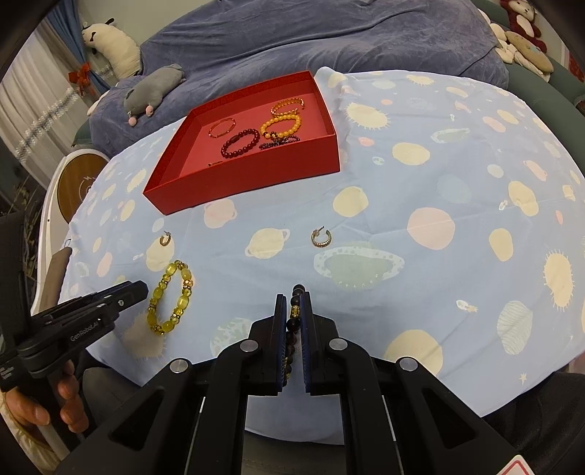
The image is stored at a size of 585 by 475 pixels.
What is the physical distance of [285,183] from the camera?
0.805ft

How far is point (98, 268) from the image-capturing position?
28.0cm

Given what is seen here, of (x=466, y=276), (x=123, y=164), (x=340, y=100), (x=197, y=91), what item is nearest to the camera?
(x=466, y=276)

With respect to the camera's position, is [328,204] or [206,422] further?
[328,204]

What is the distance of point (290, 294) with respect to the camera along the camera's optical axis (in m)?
0.18

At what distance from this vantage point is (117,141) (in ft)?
2.94

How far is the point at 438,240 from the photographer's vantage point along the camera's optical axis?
16.8 cm

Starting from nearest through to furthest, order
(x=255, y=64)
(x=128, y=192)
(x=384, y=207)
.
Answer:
(x=384, y=207), (x=128, y=192), (x=255, y=64)

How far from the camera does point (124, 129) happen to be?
0.86m

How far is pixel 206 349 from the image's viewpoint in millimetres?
175

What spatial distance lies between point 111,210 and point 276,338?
1.557ft

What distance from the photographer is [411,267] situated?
165 millimetres

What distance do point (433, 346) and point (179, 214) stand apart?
31.2cm

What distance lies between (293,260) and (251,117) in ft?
0.97

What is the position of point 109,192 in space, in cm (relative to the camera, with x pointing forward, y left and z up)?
(41.0, 45.3, 13.2)

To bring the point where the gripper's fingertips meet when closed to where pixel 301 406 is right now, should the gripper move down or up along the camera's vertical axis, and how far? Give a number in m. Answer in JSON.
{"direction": "down", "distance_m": 0.080}

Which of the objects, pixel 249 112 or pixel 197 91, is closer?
pixel 249 112

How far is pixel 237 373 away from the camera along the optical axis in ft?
0.21

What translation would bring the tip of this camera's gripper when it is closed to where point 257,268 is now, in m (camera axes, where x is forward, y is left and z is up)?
(0.073, 0.033, 0.016)

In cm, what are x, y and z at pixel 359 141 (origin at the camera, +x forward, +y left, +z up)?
(24.5, -8.0, 12.6)

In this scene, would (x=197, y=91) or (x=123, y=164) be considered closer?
(x=123, y=164)

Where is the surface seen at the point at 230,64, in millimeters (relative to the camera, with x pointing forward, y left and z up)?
(905, 345, 992)

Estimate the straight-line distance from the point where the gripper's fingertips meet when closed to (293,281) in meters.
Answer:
0.06

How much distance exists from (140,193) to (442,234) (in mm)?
456

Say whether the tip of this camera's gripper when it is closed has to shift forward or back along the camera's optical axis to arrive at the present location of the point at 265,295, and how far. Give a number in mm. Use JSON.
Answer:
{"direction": "forward", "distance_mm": 59}

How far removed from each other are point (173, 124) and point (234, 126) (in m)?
0.27

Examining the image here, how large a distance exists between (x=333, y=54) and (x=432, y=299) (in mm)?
934
